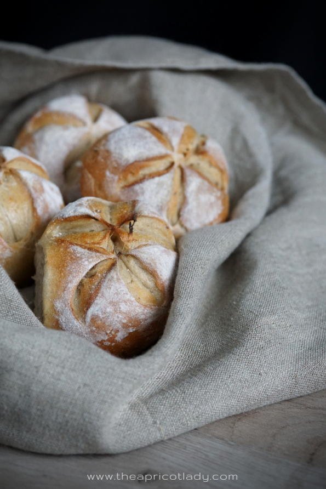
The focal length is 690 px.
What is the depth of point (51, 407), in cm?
33.6
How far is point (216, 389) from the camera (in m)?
0.361
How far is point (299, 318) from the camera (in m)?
0.408
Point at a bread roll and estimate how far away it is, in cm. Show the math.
Position in the image: (106, 274)
Endpoints: (89, 198), (127, 357)
Apparent size = sqrt((127 - 89)^2 + (357 - 198)^2) = 163 px
True size: about 9.0 cm
Depth = focal length * true size / apparent size = 690 * 9.0 / 163 = 38.1 cm
